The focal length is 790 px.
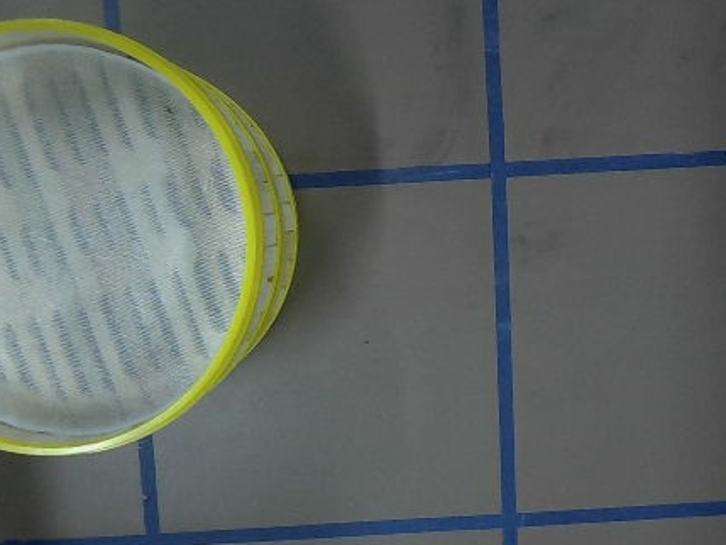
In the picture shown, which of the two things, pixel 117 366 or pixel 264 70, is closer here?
pixel 117 366

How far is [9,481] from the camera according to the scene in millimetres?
545

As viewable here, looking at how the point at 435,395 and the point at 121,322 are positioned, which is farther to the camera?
the point at 435,395

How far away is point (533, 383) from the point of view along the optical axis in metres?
0.517

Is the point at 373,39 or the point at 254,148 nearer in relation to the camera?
the point at 254,148

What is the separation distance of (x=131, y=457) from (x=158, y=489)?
28 mm

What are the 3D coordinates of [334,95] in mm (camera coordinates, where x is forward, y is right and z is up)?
(510, -18, 113)

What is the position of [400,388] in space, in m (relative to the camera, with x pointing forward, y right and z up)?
(0.523, 0.025, -0.077)

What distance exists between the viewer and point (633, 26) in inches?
19.44

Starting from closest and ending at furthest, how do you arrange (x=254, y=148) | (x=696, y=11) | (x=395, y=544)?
(x=254, y=148)
(x=696, y=11)
(x=395, y=544)

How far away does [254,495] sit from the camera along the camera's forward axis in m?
0.536

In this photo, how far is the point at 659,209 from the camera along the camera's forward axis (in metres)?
0.502

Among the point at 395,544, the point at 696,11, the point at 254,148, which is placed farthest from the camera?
the point at 395,544

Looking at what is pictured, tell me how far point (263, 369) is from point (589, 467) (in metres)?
0.229

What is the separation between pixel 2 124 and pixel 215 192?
0.118m

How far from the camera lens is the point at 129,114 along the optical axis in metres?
0.434

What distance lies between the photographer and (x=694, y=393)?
0.511m

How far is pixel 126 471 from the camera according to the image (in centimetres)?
54.0

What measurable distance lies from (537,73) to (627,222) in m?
0.113

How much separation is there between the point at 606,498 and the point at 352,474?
0.173 meters

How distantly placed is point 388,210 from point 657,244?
178mm

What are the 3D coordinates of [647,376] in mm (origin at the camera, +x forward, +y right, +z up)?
(512, 190, -70)

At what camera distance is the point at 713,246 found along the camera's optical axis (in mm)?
502
